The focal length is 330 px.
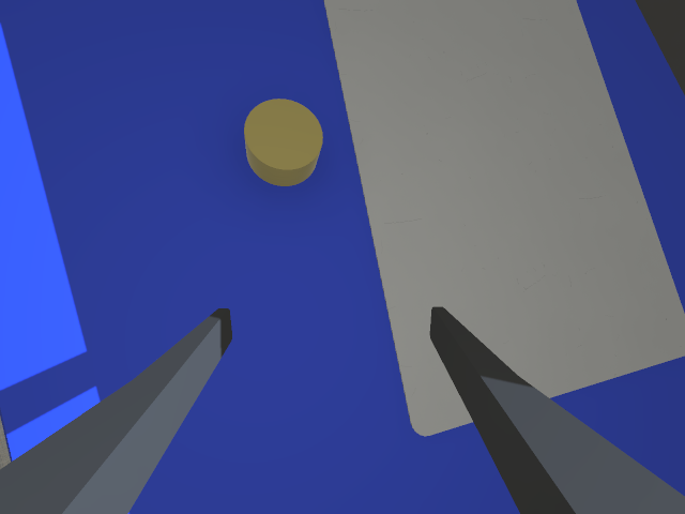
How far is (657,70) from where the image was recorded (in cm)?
31.5

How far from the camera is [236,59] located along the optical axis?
0.714 feet

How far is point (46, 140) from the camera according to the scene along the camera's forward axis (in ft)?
0.598

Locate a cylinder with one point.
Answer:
(283, 141)

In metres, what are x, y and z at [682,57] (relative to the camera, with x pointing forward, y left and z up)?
(0.434, -0.451, 0.265)

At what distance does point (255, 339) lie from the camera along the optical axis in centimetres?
18.6

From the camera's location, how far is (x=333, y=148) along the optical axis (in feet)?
0.725

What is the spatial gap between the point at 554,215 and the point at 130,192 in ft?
0.956

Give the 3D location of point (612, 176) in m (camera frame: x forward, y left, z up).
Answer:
(0.272, -0.225, 0.067)

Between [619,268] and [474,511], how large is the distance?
0.678 ft

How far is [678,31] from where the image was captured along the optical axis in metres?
0.430

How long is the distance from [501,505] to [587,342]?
12.5 centimetres

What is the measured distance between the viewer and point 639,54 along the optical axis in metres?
0.313

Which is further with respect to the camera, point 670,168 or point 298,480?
point 670,168

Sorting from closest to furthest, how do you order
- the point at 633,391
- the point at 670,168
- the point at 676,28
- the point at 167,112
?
1. the point at 167,112
2. the point at 633,391
3. the point at 670,168
4. the point at 676,28

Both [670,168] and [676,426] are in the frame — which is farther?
[670,168]

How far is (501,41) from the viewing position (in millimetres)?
274

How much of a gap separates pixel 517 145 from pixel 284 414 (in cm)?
25.5
